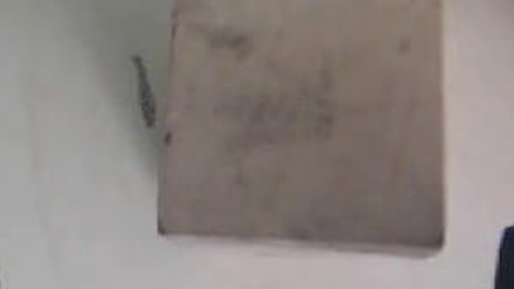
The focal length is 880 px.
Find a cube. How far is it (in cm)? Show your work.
Location: (307, 102)
Endpoints: (166, 104), (443, 111)
Span in the image = √((443 − 166)² + (111 − 104)²) = 277 px
True span ≈ 3.8 cm
Depth = focal length × true span / span in the image = 880 × 3.8 / 277 = 12.1 cm
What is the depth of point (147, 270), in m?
0.155
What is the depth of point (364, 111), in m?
0.120
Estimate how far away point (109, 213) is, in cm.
15.8
